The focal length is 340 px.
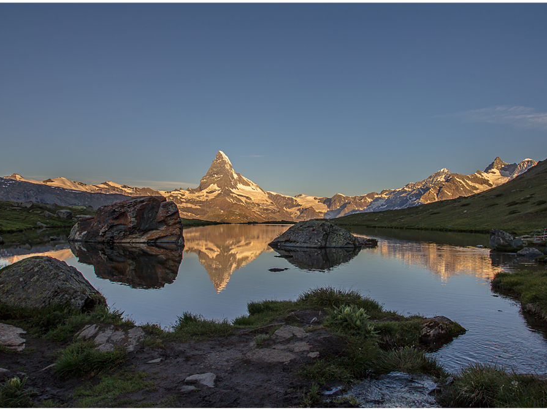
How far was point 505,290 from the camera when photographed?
2618 centimetres

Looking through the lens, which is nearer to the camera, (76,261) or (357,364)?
(357,364)

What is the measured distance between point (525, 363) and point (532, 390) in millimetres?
4434

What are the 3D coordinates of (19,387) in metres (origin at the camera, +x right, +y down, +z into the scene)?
(-7.62, 5.48, 10.14)

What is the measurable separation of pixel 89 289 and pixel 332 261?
31488mm

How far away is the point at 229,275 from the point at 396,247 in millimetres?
38220

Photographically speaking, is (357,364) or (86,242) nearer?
(357,364)

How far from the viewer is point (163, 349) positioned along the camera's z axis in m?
13.4

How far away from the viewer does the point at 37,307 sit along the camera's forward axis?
16092mm

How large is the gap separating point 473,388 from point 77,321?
15.6 meters

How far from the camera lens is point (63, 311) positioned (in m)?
16.1

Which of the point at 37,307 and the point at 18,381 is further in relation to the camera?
the point at 37,307

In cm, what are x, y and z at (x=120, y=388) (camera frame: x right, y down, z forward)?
(-460, 553, 1018)

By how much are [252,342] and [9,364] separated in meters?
8.76

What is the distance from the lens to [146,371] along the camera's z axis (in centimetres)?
1152

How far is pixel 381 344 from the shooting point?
14.5 metres

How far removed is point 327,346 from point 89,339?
31.7ft

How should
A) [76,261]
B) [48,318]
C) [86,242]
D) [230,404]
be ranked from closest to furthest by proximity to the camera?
[230,404] → [48,318] → [76,261] → [86,242]

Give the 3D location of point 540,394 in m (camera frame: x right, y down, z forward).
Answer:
(7.57, 5.37, 9.67)

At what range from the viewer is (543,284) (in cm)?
2252

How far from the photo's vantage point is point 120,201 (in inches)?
2891

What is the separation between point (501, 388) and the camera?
9698 millimetres

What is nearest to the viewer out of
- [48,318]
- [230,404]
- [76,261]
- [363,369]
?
[230,404]
